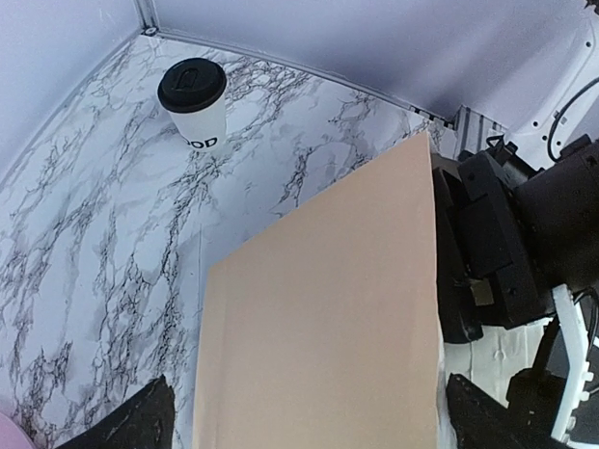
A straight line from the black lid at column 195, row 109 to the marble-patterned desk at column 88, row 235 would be 236 mm long.
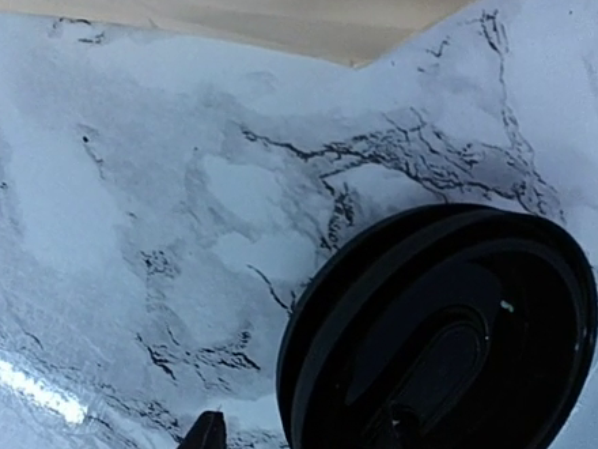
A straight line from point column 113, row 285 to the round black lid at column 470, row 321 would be 97 mm long.
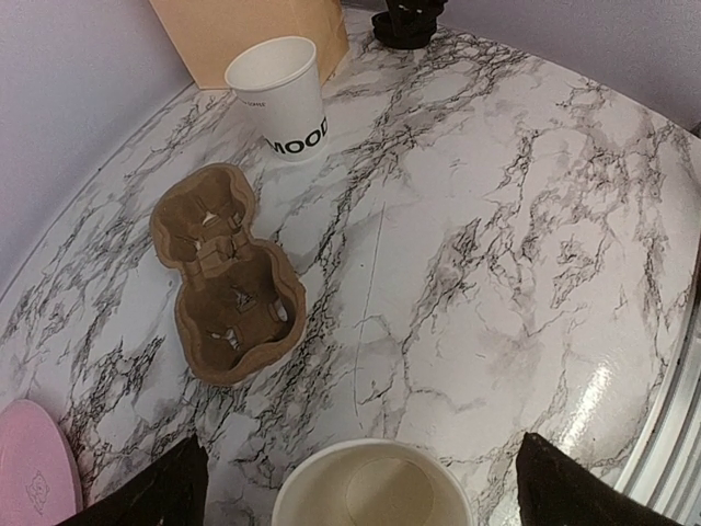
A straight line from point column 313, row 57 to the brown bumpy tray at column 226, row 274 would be 200 mm long.
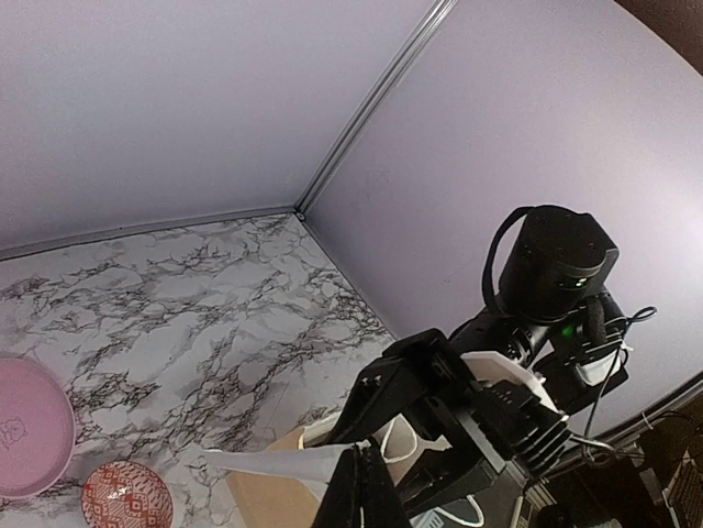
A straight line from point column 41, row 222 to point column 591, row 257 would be 784 mm long.
